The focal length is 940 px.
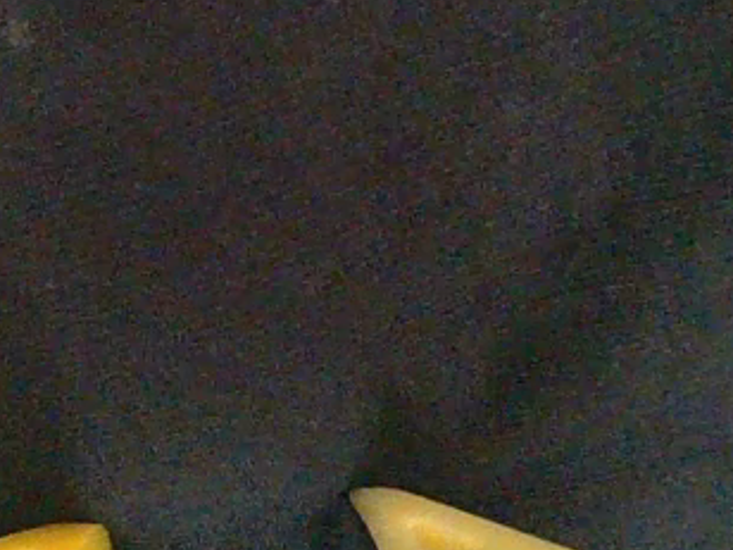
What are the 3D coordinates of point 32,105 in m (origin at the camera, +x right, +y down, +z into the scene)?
(-0.028, -0.014, 0.076)

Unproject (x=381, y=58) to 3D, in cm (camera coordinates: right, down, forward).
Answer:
(0.1, -1.9, 8.1)

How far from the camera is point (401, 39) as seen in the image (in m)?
0.082

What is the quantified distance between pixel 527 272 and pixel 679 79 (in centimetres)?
2.2

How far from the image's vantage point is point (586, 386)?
97 millimetres

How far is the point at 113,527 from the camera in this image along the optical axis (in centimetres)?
9.6

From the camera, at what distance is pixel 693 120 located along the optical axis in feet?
0.294

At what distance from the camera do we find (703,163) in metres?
0.091

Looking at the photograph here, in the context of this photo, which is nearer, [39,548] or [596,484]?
[39,548]

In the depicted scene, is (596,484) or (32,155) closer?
(32,155)

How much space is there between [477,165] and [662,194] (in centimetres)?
1.8

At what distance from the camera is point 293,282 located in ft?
0.286

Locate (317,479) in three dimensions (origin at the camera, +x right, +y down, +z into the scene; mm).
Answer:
(-5, 20, 97)

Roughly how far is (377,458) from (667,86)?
44 millimetres

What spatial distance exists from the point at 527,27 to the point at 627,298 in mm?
28

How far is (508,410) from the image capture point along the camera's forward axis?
0.097 metres

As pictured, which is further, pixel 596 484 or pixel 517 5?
pixel 596 484

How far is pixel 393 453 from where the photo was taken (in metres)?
0.096

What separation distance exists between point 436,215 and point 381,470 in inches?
1.07

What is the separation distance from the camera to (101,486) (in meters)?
0.094

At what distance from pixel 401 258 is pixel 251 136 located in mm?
18
